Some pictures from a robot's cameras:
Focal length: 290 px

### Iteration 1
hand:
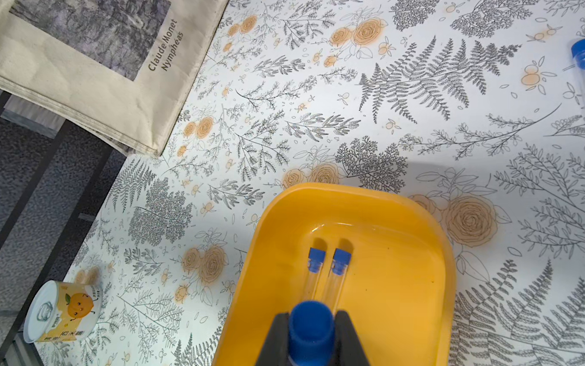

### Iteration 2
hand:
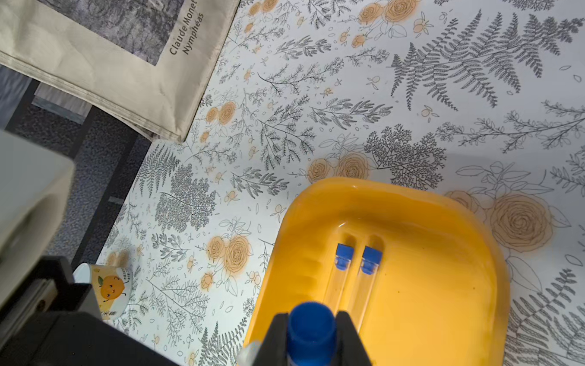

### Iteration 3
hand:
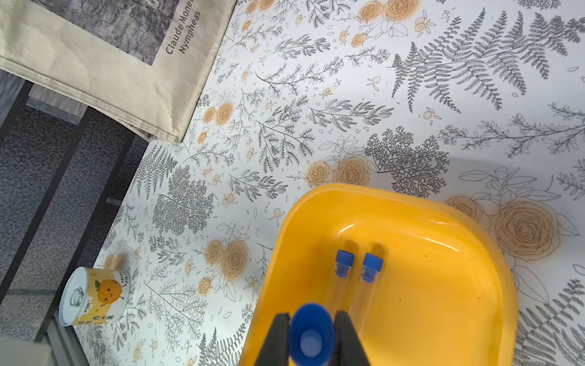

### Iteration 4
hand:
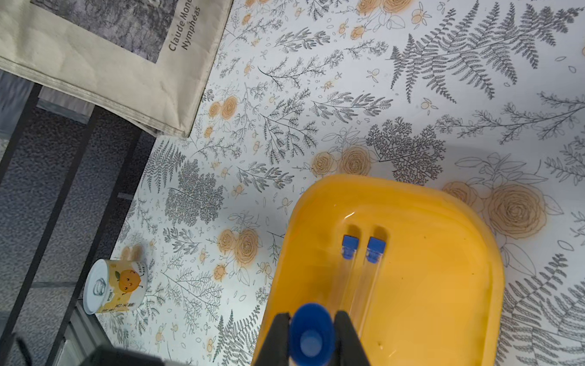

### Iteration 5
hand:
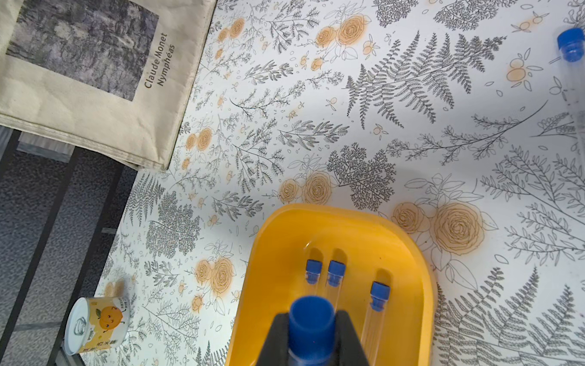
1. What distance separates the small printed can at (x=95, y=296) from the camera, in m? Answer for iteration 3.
Around 0.440m
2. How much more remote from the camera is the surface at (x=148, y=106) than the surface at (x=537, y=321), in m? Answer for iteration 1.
Around 0.327m
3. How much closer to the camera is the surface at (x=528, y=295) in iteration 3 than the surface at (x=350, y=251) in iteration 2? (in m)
0.074m
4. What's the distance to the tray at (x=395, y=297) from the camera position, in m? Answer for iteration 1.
Around 0.242m
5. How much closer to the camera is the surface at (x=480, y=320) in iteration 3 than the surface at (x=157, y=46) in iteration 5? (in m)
0.342m
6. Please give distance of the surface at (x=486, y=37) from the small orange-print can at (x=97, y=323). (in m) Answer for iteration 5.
Around 0.617m
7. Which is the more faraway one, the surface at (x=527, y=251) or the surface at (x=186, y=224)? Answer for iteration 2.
The surface at (x=186, y=224)
